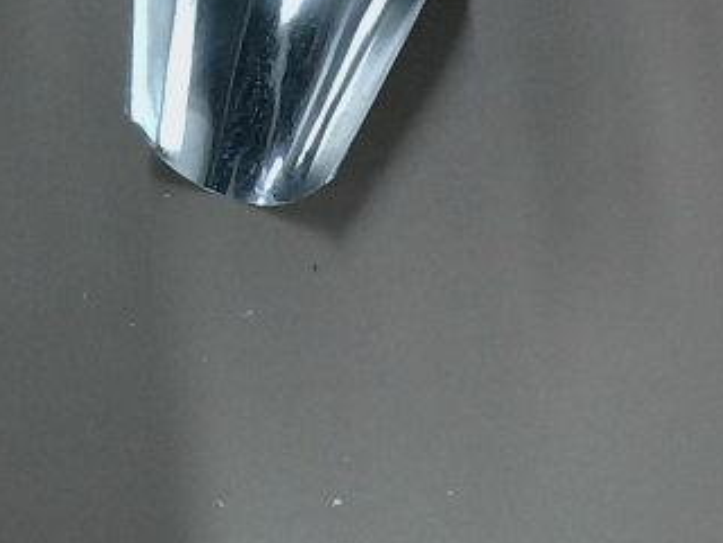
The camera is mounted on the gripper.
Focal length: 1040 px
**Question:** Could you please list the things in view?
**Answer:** A shiny scoop-like metal piece, a plain surface and some small scattered specks.

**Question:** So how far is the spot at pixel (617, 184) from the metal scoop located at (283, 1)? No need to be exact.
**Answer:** A straight line from the spot at pixel (617, 184) to the metal scoop located at (283, 1) would be 124 millimetres long.

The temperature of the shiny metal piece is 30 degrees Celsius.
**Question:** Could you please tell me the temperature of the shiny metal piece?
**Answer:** The shiny metal piece is at 30 degrees Celsius.

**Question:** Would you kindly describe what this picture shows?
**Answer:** A shiny, curved metal piece with a rounded end, resembling a scoop, extends from the top of the view over a plain surface dotted with a few tiny specks.

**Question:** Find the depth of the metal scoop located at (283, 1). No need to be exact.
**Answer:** The metal scoop located at (283, 1) is at a depth of 327 millimetres.

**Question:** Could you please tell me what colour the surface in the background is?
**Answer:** Brownish grey

